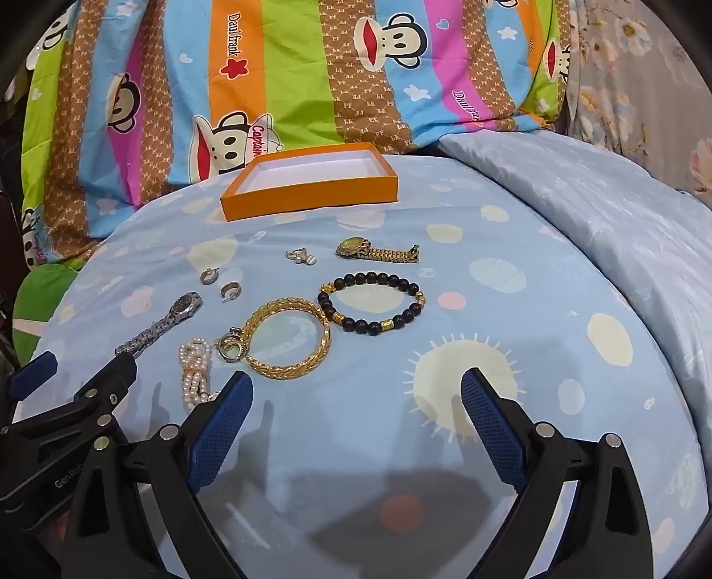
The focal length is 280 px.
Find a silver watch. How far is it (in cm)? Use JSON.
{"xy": [186, 304], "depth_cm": 19.1}
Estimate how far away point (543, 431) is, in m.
0.06
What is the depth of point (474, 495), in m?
0.10
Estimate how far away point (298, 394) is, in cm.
14.1
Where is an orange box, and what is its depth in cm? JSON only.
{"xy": [273, 179], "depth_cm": 38.8}
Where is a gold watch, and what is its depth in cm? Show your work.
Pixel: (357, 248)
Endpoints: (338, 246), (418, 253)
Span in pixels = √((418 - 338)² + (253 - 246)²) = 80 px
Real span ≈ 6.7 cm
Depth = focal length · real span / span in pixels = 280 · 6.7 / 80 = 23.4 cm
